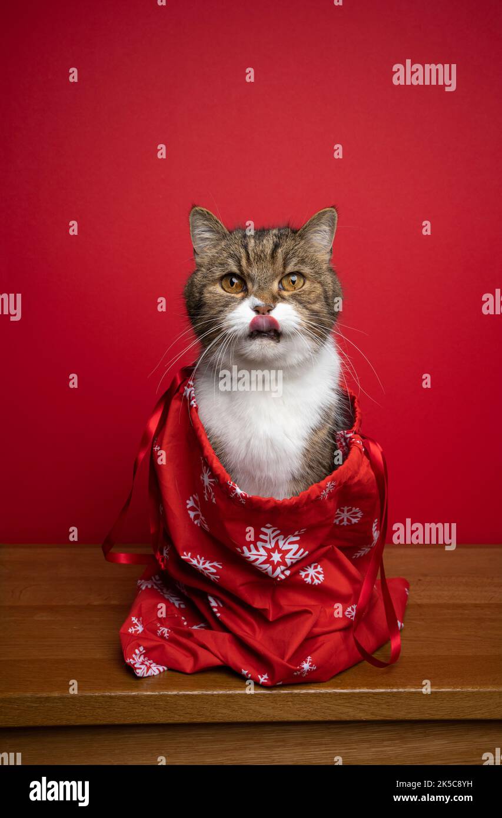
### i need the depth for the cat at (267,333)
Give it in cm. Digits only.
66.7

### Which lies at the greater depth: the red santa bag at (258,563) or the point at (477,25)?
point at (477,25)

### Between the red santa bag at (258,563) and the point at (409,53), how far is it? Give it in cm. Digits only.
53.0

### Distance of the point at (409,53) from the lens? Give it in cm. Digits only.
91.3

### How far away from the viewer does the point at (120,72) sit? Give it in cm. Digits only.
91.1

